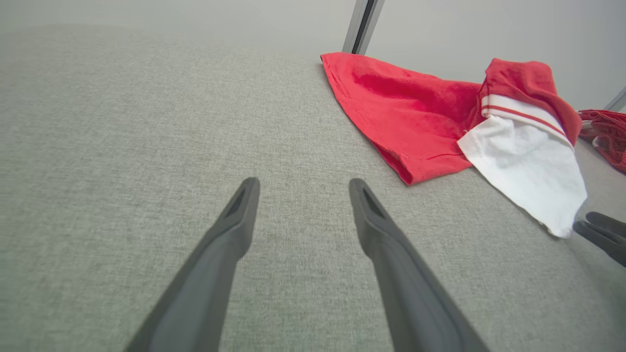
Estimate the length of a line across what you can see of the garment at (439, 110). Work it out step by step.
Actual span ≈ 28.8 cm
Edges: (325, 71), (575, 158)
Span in pixels = √((575 - 325)² + (158 - 71)²) = 265 px
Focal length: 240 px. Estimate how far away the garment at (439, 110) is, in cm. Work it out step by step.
Depth = focal length · actual span / span in pixels = 240 · 28.8 / 265 = 26.1 cm
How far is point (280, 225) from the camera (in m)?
0.151
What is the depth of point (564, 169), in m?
0.226
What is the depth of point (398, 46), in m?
0.711
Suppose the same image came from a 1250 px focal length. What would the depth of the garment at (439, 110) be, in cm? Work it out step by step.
Depth = focal length · actual span / span in pixels = 1250 · 28.8 / 265 = 135.8 cm
